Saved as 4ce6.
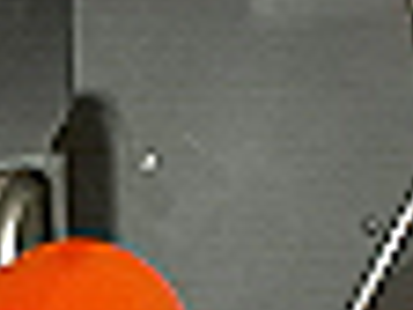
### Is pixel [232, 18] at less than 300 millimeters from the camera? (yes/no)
No

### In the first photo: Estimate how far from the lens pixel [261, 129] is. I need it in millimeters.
441 millimeters

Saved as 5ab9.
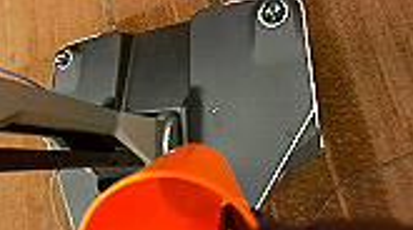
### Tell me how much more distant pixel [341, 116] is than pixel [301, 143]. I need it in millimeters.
248 millimeters

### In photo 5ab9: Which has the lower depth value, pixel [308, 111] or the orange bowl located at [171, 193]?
The orange bowl located at [171, 193]

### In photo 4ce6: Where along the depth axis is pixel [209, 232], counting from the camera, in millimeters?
436 millimeters

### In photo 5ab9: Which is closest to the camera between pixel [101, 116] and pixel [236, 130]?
Pixel [101, 116]

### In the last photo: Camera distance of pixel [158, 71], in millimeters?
539 millimeters

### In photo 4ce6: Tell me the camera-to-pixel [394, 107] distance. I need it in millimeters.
427 millimeters

